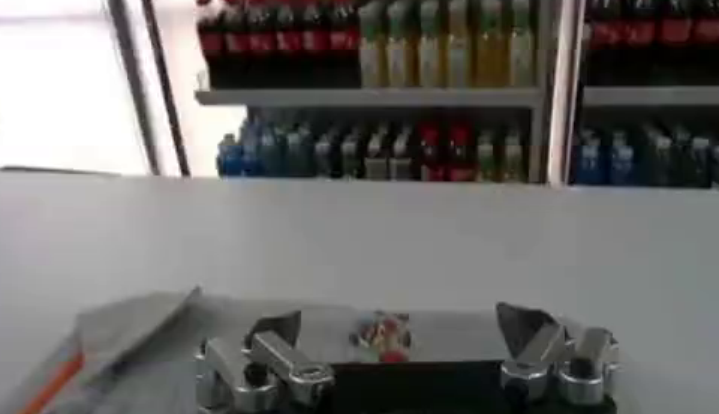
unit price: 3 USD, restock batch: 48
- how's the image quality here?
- It's soft and low-res, with the upper left blown out.
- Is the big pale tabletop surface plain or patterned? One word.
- Plain
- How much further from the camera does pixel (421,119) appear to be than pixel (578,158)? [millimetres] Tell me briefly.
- Approximately 238 millimetres.
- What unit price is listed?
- 3 USD
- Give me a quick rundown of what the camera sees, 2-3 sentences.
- A metal and black gripper reaches over a pale tabletop, with a crumpled greyish plastic or fabric item in front of it that has a small colourful print. Behind the table are shelves stocked with bottled drinks in dark, yellow, blue and red. There's a bright area at the upper left.
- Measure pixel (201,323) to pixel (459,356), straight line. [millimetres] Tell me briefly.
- Around 166 millimetres.
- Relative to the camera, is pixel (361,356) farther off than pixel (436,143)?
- no
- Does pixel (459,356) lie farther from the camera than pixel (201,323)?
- no
